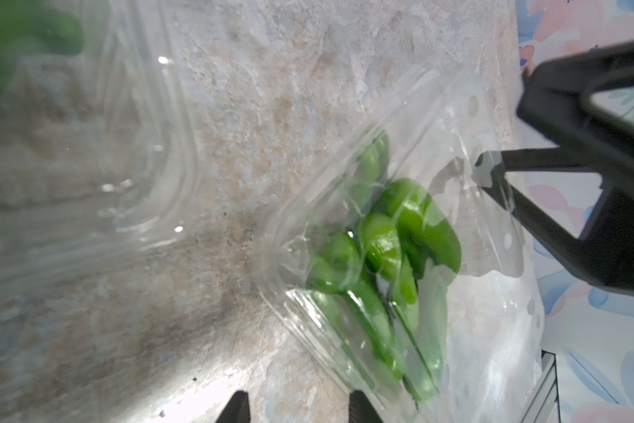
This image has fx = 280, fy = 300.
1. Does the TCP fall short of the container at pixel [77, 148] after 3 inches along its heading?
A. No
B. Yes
A
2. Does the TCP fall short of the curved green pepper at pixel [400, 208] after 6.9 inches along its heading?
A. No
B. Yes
A
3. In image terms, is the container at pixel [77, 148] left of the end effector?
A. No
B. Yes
B
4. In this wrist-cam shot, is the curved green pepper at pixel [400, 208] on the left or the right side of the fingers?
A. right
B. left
A
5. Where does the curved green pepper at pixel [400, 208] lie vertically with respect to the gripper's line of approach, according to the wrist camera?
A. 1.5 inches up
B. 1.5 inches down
A
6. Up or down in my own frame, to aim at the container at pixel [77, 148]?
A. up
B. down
A
